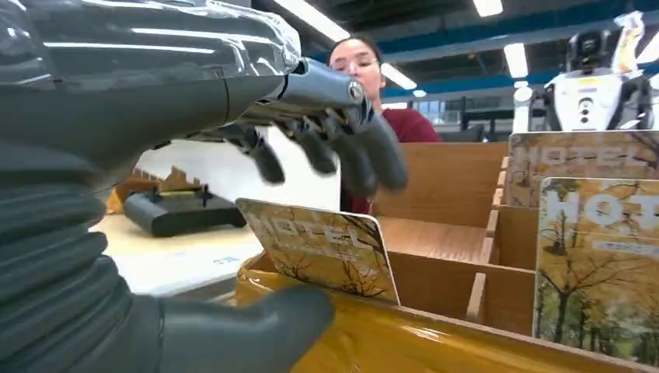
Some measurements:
[request] Range to point (210, 223)?
A: 30.3 cm B: 55.9 cm C: 103.0 cm D: 189.9 cm
[reply] B
